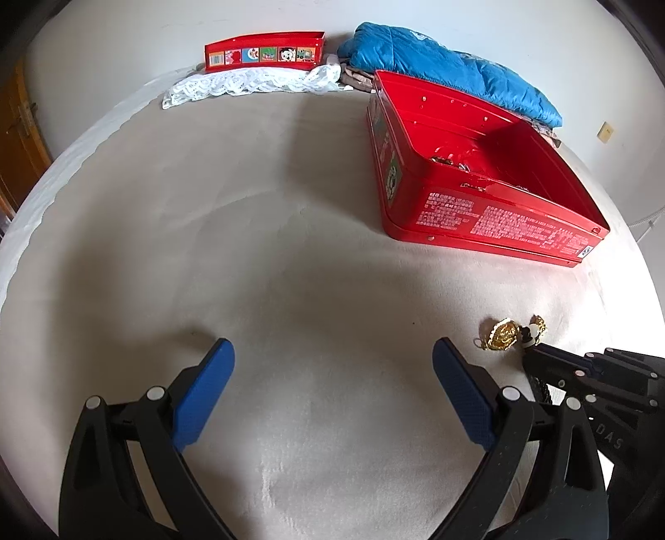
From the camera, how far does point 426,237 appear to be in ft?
0.561

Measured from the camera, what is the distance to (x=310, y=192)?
192 millimetres

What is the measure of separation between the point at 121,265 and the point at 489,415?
22.6 centimetres

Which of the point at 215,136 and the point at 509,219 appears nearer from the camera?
the point at 509,219

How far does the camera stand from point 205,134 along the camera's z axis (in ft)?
0.776

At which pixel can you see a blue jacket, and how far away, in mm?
(449, 79), 305 mm

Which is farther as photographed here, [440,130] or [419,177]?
[440,130]

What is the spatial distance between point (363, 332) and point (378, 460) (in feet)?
0.234

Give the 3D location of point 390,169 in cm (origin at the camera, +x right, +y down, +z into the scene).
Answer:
(4.0, -7.3, 16.7)

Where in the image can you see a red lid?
(266, 52)

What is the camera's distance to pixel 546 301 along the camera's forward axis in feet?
0.533

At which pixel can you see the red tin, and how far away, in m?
(491,216), 0.148 m

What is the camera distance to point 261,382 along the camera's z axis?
0.117m

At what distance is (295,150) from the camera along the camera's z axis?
0.732 feet

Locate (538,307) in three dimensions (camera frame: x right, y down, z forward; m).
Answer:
(0.169, 0.028, 0.158)

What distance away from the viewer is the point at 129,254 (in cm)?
14.6

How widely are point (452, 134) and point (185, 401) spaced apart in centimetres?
40.0

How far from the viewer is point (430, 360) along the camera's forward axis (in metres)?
0.132

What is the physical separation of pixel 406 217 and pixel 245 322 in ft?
0.385

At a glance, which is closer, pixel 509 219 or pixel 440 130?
pixel 509 219

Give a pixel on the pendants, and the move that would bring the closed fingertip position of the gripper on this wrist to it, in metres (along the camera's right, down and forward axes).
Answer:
[503,335], offset (0.112, 0.006, 0.007)
